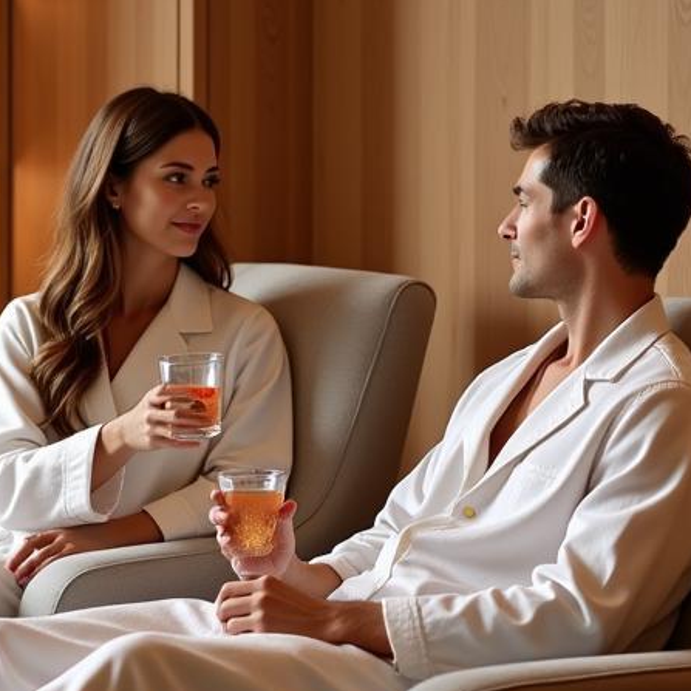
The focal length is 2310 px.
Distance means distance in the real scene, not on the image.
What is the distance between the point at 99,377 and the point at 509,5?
935mm

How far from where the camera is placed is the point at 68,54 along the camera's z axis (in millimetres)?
4708

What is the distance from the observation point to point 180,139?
3.69 meters

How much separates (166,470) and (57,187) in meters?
1.26

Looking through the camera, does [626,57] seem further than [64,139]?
No

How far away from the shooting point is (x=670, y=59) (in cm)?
359

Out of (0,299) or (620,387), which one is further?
(0,299)

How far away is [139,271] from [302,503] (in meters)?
0.47

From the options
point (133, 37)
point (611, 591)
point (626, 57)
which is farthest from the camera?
point (133, 37)

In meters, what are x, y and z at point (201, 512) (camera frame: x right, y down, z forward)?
(-0.22, 0.26, 3.63)

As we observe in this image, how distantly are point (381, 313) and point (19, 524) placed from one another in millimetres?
662

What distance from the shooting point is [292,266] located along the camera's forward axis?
3949 mm

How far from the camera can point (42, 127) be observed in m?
4.82

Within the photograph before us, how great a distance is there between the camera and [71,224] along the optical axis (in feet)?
12.4

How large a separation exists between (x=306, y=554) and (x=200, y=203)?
59 centimetres

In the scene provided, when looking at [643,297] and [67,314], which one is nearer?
[643,297]

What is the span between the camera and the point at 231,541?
3.01 m

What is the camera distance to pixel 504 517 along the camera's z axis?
305 centimetres

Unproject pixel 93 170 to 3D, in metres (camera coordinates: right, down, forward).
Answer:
(-0.41, -0.28, 3.74)

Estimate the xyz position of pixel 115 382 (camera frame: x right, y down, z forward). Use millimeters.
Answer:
(-372, 60, 3729)

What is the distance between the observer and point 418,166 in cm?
412

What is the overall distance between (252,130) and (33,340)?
0.78 metres

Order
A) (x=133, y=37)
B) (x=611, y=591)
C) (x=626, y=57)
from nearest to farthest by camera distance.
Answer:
(x=611, y=591), (x=626, y=57), (x=133, y=37)
